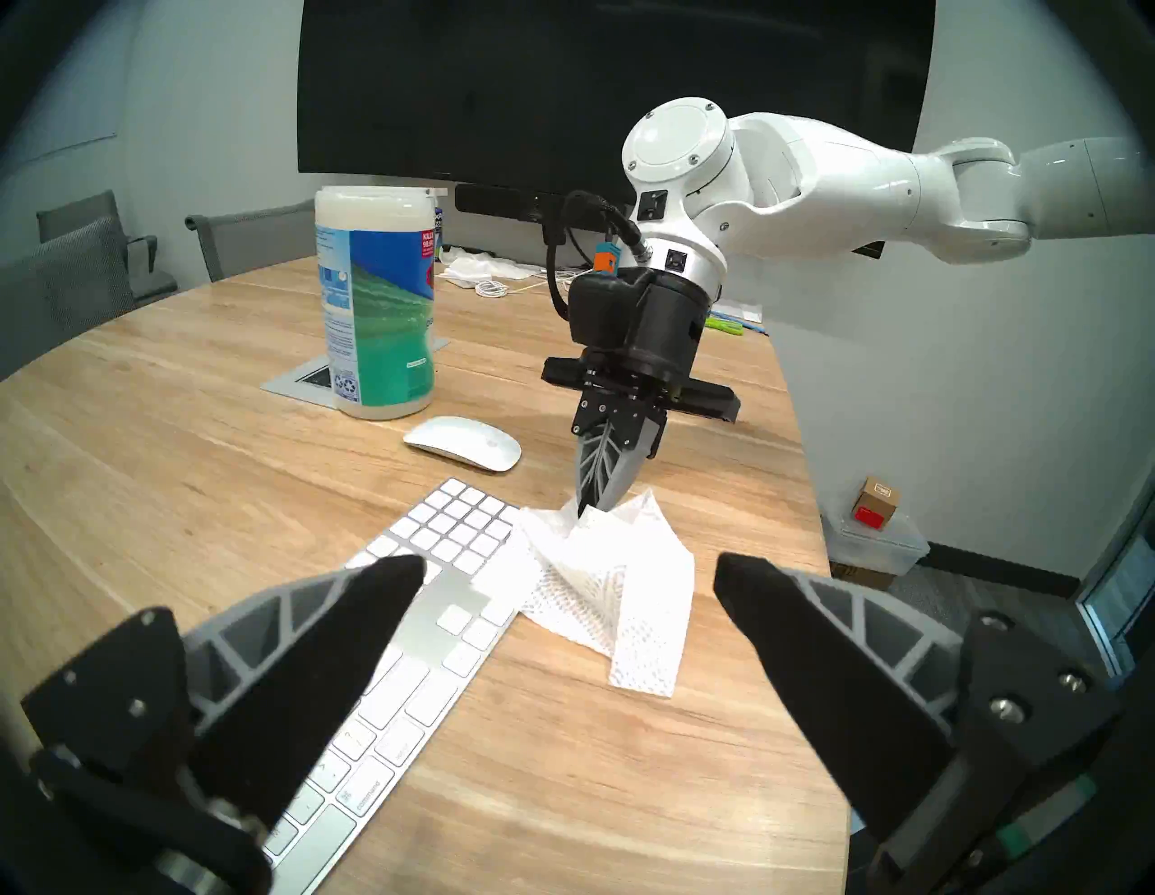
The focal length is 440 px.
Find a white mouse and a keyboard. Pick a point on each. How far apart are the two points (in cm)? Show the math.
White mouse: at (463, 439), depth ≈ 40.4 cm
Keyboard: at (451, 626), depth ≈ 25.3 cm
Difference in the image plane ≈ 11.6 cm
Depth difference = 40.4 - 25.3 = 15.1 cm
Distance = sqrt(difference in the image plane^2 + depth difference^2) = sqrt(11.6^2 + 15.1^2) = 19.0 cm
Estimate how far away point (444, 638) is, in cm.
24.6
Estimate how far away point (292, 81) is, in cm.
116.3
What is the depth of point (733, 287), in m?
1.199
